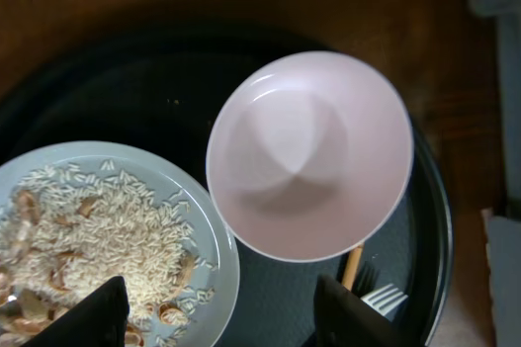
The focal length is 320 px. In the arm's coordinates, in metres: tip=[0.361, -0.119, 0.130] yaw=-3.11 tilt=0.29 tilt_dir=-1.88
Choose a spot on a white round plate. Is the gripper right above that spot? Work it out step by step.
White round plate: pixel (204, 212)
Going straight down, the gripper lands at: (204, 198)
Gap right in the picture ≈ 0.001 m
Gap up in the picture ≈ -0.013 m
Picture right, in the arm's axes = (cos(yaw), sin(yaw)) = (cos(-3.11), sin(-3.11)) = (-1.000, -0.032)
Picture up, in the arm's axes = (-sin(yaw), cos(yaw)) = (0.032, -1.000)
Move = gap right · picture right + gap up · picture up = 0.001 · (-1.000, -0.032) + (-0.013) · (0.032, -1.000) = (-0.001, 0.013) m
Target = tip + move = (0.361, -0.119) + (-0.001, 0.013) = (0.360, -0.106) m
Distance to move = √((-0.001)² + 0.013²) = 0.013 m
Lined up (within 0.02 m)? 0.013 < 0.02, so yes
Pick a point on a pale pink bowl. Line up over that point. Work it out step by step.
Pale pink bowl: pixel (310, 156)
Going straight down, the gripper lands at: (204, 198)
Gap right in the picture ≈ 0.076 m
Gap up in the picture ≈ 0.026 m
Picture right, in the arm's axes = (cos(yaw), sin(yaw)) = (cos(-3.11), sin(-3.11)) = (-1.000, -0.032)
Picture up, in the arm's axes = (-sin(yaw), cos(yaw)) = (0.032, -1.000)
Move = gap right · picture right + gap up · picture up = 0.076 · (-1.000, -0.032) + 0.026 · (0.032, -1.000) = (-0.075, -0.028) m
Target = tip + move = (0.361, -0.119) + (-0.075, -0.028) = (0.286, -0.147) m
Distance to move = √((-0.075)² + (-0.028)²) = 0.080 m
Already lined up (within 0.02 m)? 0.080 ≥ 0.02, so no
